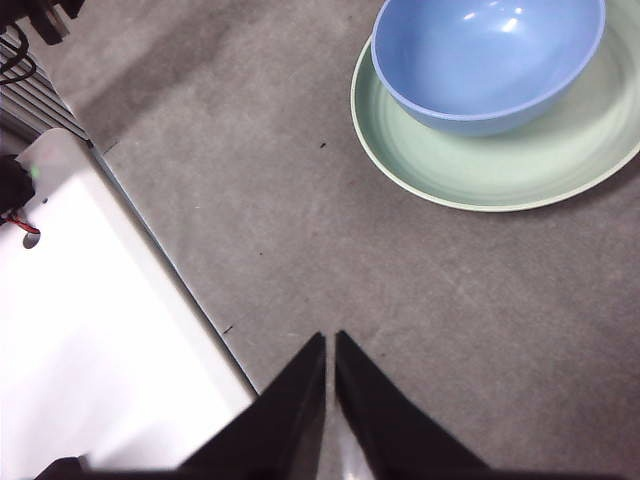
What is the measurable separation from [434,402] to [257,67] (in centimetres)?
31.3

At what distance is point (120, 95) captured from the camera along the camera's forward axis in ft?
1.475

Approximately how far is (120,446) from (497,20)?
1.335 feet

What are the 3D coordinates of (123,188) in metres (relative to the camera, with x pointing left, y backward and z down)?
(0.184, -0.407, -0.045)

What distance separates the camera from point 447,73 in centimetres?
32.8

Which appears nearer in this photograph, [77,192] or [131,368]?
[131,368]

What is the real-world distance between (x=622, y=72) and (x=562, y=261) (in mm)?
139

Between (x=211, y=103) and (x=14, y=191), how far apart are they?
0.681ft

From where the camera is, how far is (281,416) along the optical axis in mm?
80

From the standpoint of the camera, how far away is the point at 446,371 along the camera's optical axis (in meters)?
0.275

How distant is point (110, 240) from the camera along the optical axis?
0.390 metres

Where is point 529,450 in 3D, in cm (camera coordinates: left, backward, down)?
(-11.1, -24.9, 11.7)

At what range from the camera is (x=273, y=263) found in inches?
13.23

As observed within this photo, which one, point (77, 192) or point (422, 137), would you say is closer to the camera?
point (422, 137)

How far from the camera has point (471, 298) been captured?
28.5 centimetres

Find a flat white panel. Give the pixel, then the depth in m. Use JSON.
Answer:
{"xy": [90, 331], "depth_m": 0.365}

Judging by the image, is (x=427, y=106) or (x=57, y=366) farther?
(x=57, y=366)

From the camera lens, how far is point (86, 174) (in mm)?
426
